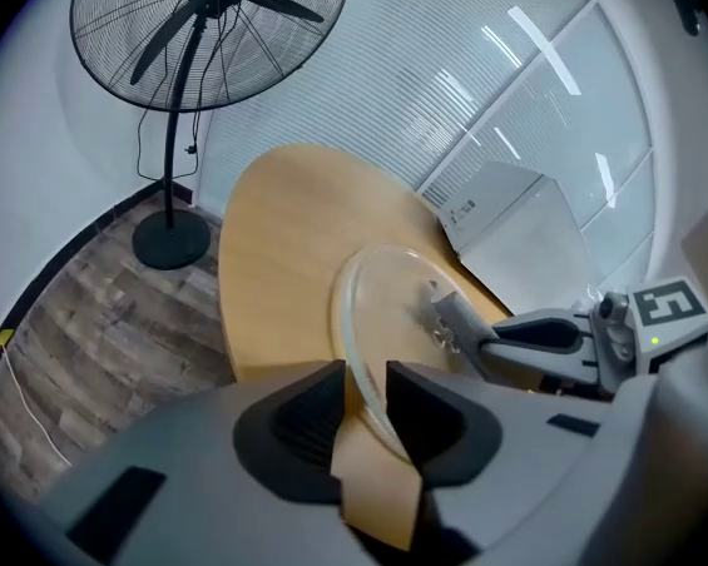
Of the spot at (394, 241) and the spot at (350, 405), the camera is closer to the spot at (350, 405).
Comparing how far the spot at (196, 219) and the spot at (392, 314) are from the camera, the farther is the spot at (196, 219).
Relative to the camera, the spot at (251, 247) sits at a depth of 0.130 metres.
